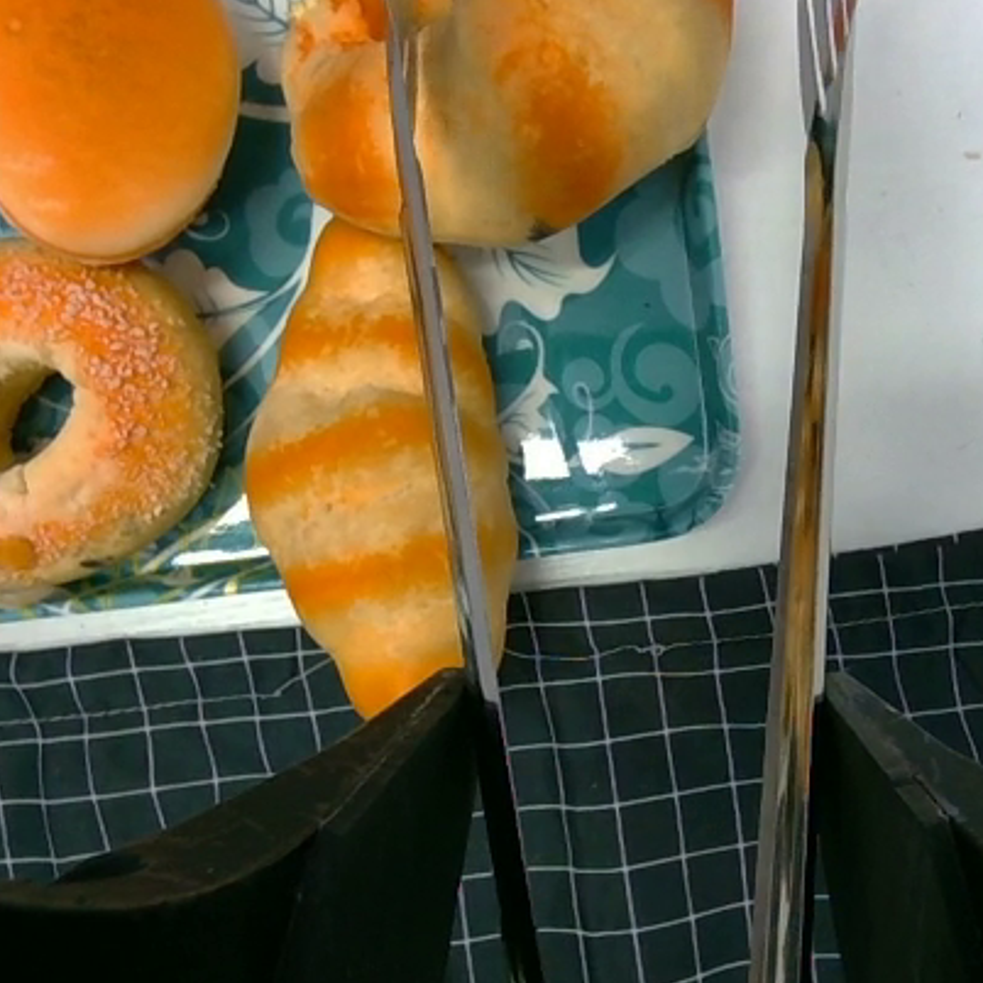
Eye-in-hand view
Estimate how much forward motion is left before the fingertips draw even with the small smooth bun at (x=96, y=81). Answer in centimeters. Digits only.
13.5
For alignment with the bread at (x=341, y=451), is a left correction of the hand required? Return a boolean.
true
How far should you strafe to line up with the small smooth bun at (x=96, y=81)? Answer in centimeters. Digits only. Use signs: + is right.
-12.2
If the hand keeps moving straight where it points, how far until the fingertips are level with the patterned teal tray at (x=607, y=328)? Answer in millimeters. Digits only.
131
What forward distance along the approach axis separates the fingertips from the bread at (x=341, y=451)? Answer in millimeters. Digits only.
76
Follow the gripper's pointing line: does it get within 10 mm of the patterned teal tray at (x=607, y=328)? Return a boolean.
false
